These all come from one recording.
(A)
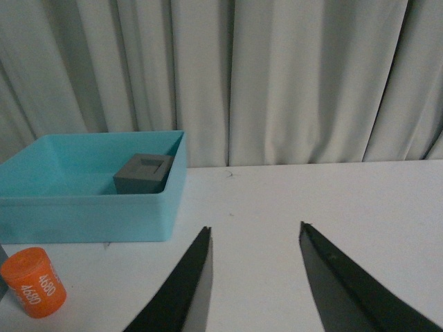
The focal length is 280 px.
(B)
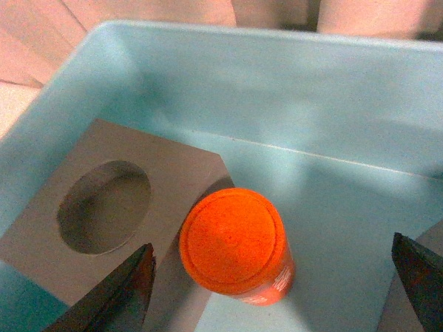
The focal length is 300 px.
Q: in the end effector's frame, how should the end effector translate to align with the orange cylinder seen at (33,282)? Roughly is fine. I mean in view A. left 0.23 metres, down 0.21 metres
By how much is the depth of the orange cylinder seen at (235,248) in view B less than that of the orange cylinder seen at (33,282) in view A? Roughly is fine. 0.20 metres
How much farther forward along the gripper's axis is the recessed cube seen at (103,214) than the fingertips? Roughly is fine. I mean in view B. 0.05 metres
